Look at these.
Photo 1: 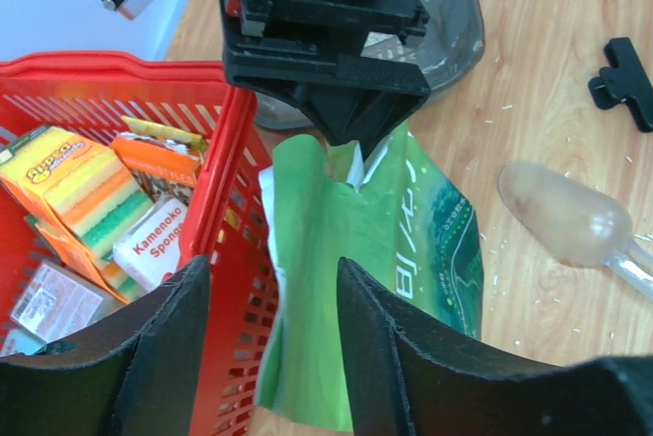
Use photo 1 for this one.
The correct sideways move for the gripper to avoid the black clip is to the left.
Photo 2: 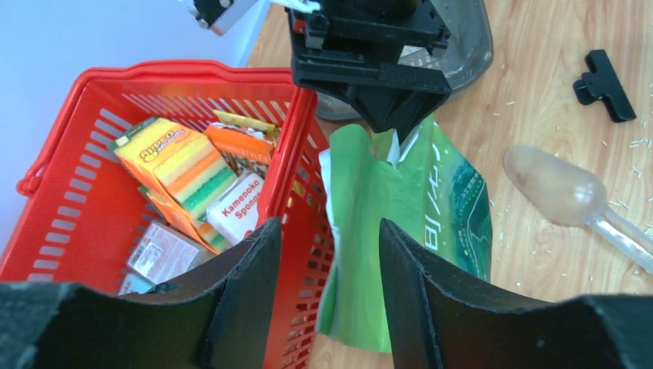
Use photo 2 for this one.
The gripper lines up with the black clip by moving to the right.
